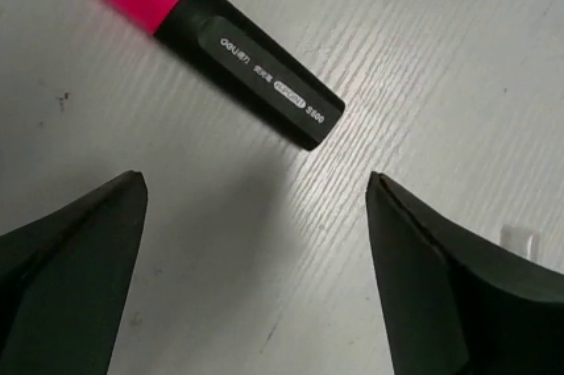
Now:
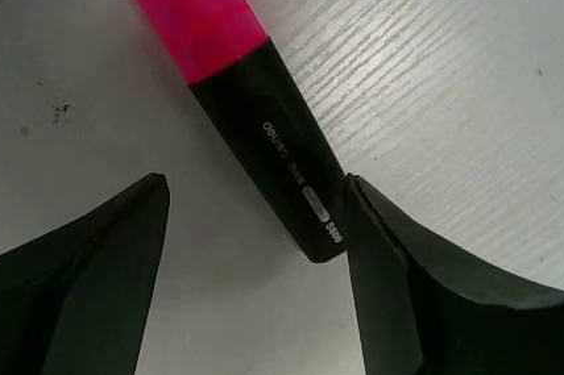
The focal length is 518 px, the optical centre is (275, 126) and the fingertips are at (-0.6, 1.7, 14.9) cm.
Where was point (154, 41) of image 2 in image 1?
[116, 20]
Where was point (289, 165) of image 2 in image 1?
[254, 68]
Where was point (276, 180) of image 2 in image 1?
[251, 91]
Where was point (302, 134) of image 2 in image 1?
[255, 43]
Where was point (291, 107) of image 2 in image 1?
[238, 23]
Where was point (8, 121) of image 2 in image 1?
[25, 122]
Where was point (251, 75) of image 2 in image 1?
[194, 11]
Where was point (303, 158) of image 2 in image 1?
[264, 60]
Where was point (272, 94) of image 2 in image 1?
[217, 16]
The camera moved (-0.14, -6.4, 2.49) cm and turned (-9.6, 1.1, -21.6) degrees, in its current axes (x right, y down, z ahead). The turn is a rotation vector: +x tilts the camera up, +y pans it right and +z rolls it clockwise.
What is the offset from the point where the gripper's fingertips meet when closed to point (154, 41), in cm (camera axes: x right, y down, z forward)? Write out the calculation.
Same point in image 1: (116, 20)
Lens distortion: small
With the camera's turn undone = (116, 20) rotated by (9.6, -1.1, 21.6) degrees = (166, -131)
Parallax in y = -131 - 41 = -172 px
Pixels from centre = -131 - 126 = -257 px
Depth = (focal length · move down - pixels from centre · move ahead) / parallax = (518 · (-6.4) - (-257) · 2.49) / (-172) = (-3315.2 - (-639.93)) / (-172) = -2675.27 / (-172) = 15.6 cm
Right of the camera = (x - centre x) · depth / focal length = (154 - 275) · 15.6 / 518 = -3.6 cm
Down from the camera = (y - centre y) · depth / focal length = (41 - 126) · 15.6 / 518 = -2.6 cm
Offset = (right, down, depth) - fingertips = (-3.6, -2.6, 15.6) - (-0.6, 1.7, 14.9) = (-3.0, -4.3, 0.7) cm
If I closed now, would that point be between the fingertips? no
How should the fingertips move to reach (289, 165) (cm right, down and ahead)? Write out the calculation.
Same point in image 1: (254, 68)
Lens distortion: small
With the camera's turn undone = (254, 68) rotated by (9.6, -1.1, 21.6) degrees = (284, -26)
Parallax in y = -26 - 165 = -191 px
Pixels from centre = -26 - 126 = -152 px
Depth = (focal length · move down - pixels from centre · move ahead) / parallax = (518 · (-6.4) - (-152) · 2.49) / (-191) = (-3315.2 - (-378.48)) / (-191) = -2936.72 / (-191) = 15.4 cm
Right of the camera = (x - centre x) · depth / focal length = (289 - 275) · 15.4 / 518 = 0.4 cm
Down from the camera = (y - centre y) · depth / focal length = (165 - 126) · 15.4 / 518 = 1.2 cm
Offset = (right, down, depth) - fingertips = (0.4, 1.2, 15.4) - (-0.6, 1.7, 14.9) = (1.0, -0.5, 0.5) cm
If I closed now, would that point be between the fingertips? maybe
